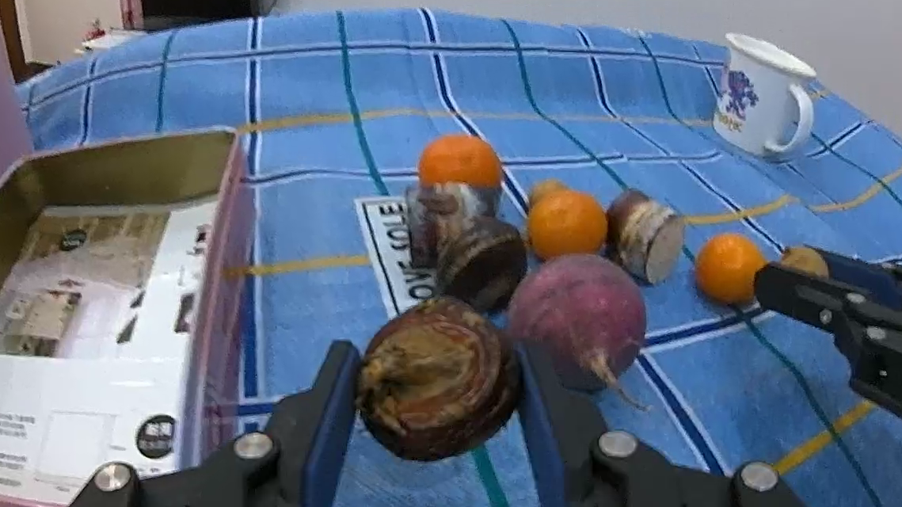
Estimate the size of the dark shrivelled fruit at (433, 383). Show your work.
Actual size ≈ 3.7 cm
Opposite edges: (366, 425), (505, 340)
Apparent size = √((505 − 366)² + (425 − 340)²) = 163 px
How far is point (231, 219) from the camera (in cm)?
19.2
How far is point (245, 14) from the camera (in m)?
1.568
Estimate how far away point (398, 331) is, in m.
0.111
